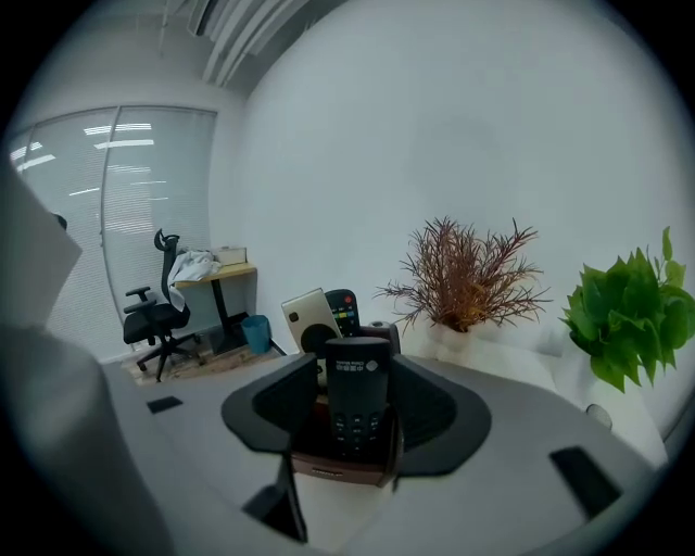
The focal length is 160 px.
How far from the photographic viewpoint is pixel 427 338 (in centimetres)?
29.8

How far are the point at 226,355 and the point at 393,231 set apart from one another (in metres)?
1.71

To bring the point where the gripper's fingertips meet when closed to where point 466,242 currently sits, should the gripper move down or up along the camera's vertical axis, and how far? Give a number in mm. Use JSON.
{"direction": "up", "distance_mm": 125}

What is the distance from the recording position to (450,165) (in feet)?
1.02

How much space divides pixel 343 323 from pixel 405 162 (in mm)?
433

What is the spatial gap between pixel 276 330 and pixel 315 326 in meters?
1.24

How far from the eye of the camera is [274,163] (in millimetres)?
791

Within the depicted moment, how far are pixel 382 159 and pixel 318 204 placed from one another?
301 mm

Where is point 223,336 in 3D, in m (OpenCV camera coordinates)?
(-1.325, 0.616, 1.406)

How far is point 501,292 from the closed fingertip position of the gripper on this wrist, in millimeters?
280

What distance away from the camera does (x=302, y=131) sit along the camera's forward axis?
0.60m

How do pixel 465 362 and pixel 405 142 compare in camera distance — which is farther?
pixel 405 142

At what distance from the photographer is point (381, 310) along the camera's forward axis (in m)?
0.51

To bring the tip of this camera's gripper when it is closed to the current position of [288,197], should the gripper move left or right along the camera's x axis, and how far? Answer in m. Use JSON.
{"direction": "left", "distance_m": 0.302}

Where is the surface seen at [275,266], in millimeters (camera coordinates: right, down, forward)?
(-455, -62, 941)

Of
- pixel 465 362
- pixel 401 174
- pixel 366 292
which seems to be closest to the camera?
pixel 465 362

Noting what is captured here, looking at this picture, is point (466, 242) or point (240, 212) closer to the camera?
point (466, 242)

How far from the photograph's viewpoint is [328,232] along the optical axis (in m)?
0.60

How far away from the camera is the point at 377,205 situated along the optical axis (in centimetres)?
45.5

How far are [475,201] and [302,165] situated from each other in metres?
0.68

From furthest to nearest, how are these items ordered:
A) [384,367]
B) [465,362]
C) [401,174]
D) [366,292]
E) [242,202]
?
1. [242,202]
2. [366,292]
3. [401,174]
4. [465,362]
5. [384,367]

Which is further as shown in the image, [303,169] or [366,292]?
[303,169]

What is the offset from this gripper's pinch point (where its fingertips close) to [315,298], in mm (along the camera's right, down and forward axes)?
(-25, -34, 39)

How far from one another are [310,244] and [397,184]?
1.408 ft

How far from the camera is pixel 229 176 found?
1322 millimetres

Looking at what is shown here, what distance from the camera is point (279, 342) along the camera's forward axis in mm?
1216

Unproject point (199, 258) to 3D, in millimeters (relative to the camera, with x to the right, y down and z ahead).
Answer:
(-1099, -130, 944)
